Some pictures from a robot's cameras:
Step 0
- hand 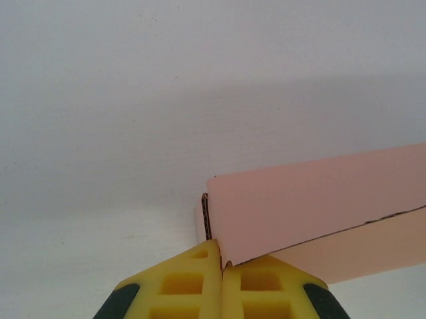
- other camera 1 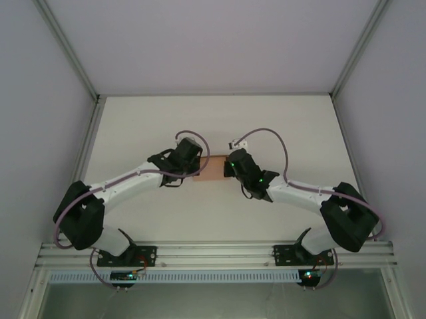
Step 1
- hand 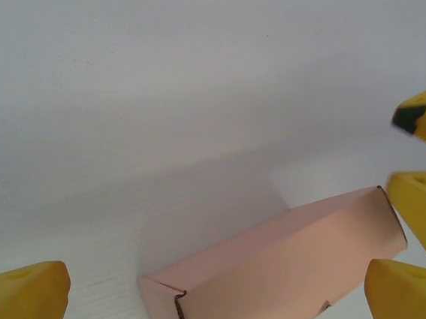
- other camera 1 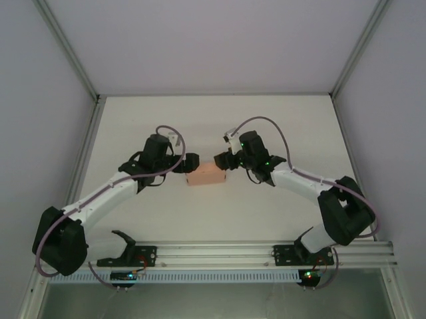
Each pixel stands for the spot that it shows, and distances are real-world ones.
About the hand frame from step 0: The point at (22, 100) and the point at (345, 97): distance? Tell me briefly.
Estimated: 263 millimetres.
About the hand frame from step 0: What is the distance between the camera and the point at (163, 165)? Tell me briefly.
198 millimetres, roughly.
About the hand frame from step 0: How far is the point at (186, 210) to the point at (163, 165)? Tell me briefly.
About 38 millimetres.
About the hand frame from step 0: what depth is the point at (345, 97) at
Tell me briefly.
230 millimetres, roughly.
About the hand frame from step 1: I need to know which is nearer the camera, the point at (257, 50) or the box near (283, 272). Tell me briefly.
the box near (283, 272)
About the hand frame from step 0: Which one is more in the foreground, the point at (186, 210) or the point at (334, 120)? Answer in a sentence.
It's the point at (186, 210).
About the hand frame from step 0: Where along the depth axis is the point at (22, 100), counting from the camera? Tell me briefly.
Estimated at 193 millimetres.
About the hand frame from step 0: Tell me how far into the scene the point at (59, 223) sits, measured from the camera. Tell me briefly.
Close to 181 millimetres.
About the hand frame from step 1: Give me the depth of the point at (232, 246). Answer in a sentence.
It's about 195 millimetres away.
